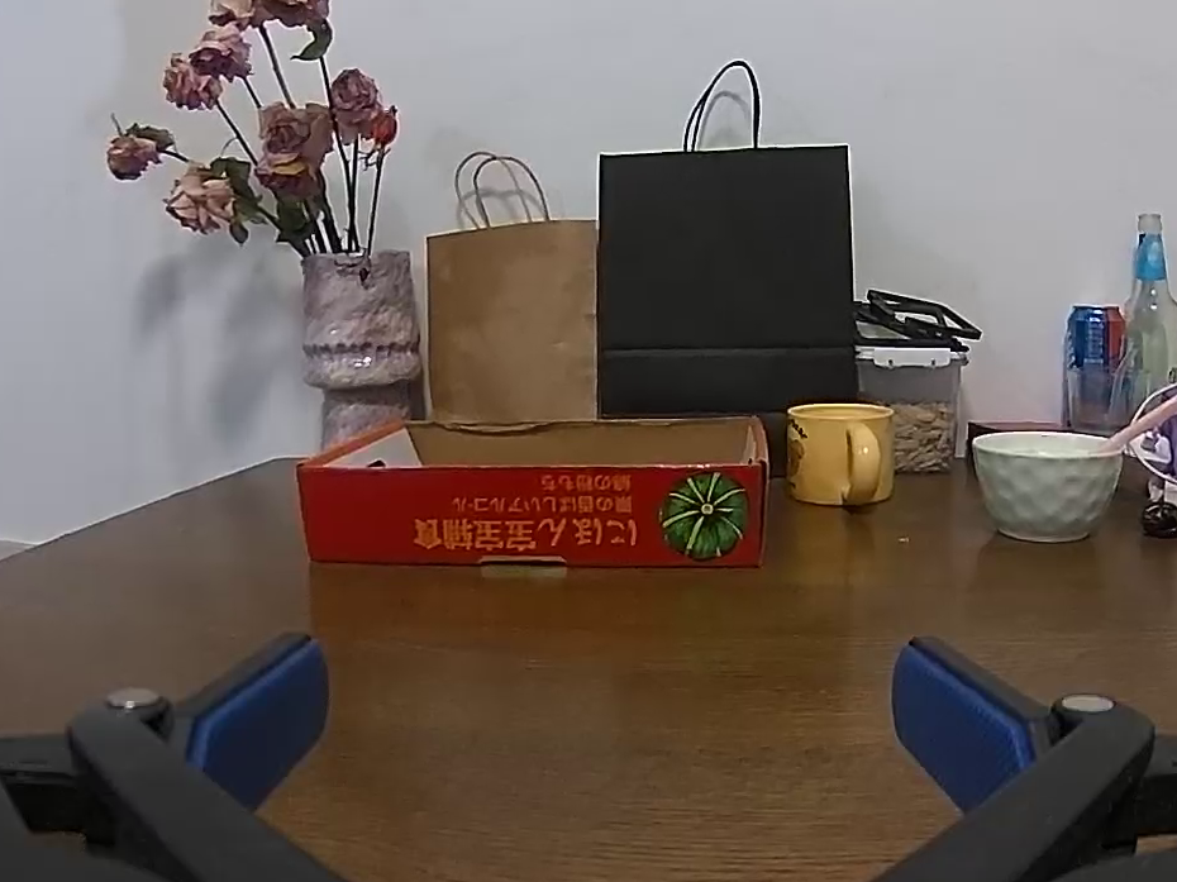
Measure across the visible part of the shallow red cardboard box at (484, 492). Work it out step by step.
Real size ≈ 32.6 cm
Opposite edges: (299, 492), (766, 492)
Apparent size = 766 - 299 = 467 px
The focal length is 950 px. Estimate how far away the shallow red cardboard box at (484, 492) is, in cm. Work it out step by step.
Depth = focal length × real size / apparent size = 950 × 32.6 / 467 = 66.3 cm
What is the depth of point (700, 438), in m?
0.837
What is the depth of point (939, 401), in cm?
89.8
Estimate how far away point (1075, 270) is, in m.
0.940
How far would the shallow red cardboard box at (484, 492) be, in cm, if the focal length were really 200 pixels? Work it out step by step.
Depth = focal length × real size / apparent size = 200 × 32.6 / 467 = 14.0 cm
